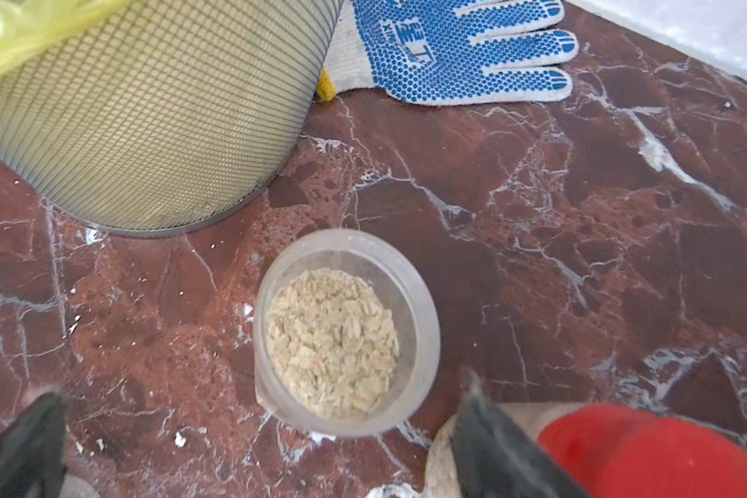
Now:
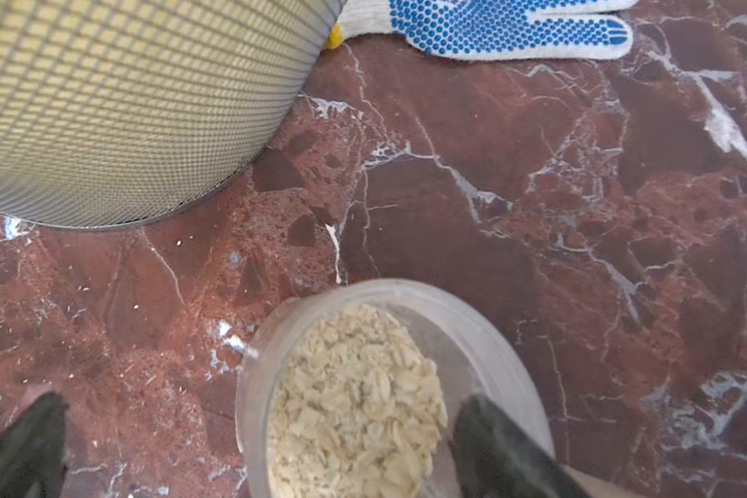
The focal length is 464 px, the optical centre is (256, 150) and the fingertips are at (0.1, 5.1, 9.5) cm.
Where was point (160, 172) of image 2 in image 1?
[197, 185]
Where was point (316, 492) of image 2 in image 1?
[309, 408]
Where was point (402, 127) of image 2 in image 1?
[385, 158]
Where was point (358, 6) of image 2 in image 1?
[346, 68]
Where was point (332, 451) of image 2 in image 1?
[320, 376]
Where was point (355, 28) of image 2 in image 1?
[345, 85]
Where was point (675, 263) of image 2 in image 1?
[617, 260]
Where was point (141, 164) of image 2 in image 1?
[182, 178]
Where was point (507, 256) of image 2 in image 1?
[472, 255]
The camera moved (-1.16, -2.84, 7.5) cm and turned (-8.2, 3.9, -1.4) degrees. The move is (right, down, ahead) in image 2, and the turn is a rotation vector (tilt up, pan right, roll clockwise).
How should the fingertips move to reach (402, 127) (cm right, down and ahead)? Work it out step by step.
Same point in image 1: (385, 158)
Lens distortion: small
Corrected for the turn = (385, 158) rotated by (8.2, -3.9, 1.4) degrees = (353, 94)
Parallax in x = 353 - 402 = -49 px
Pixels from centre = 353 - 256 = 97 px
Depth = (focal length * move right - pixels from centre * move ahead) / parallax = (464 * (-1.16) - 97 * 7.5) / (-49) = (-538.24 - 727.5) / (-49) = -1265.74 / (-49) = 25.8 cm
Right of the camera = (x - centre x) * depth / focal length = (402 - 256) * 25.8 / 464 = 8.1 cm
Down from the camera = (y - centre y) * depth / focal length = (127 - 150) * 25.8 / 464 = -1.3 cm
Offset = (right, down, depth) - fingertips = (8.1, -1.3, 25.8) - (0.1, 5.1, 9.5) = (8.0, -6.4, 16.3) cm
Would the fingertips close on that exact spot? no
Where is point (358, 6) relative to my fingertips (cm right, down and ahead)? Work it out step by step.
Same point in image 1: (346, 68)
Lens distortion: small
Corrected for the turn = (346, 68) rotated by (8.2, -3.9, 1.4) degrees = (319, 1)
Parallax in x = 319 - 358 = -39 px
Pixels from centre = 319 - 256 = 63 px
Depth = (focal length * move right - pixels from centre * move ahead) / parallax = (464 * (-1.16) - 63 * 7.5) / (-39) = (-538.24 - 472.5) / (-39) = -1010.74 / (-39) = 25.9 cm
Right of the camera ~ 5.7 cm
Down from the camera ~ -7.5 cm
Offset = (right, down, depth) - fingertips = (5.7, -7.5, 25.9) - (0.1, 5.1, 9.5) = (5.6, -12.6, 16.4) cm
Would the fingertips close on that exact spot? no
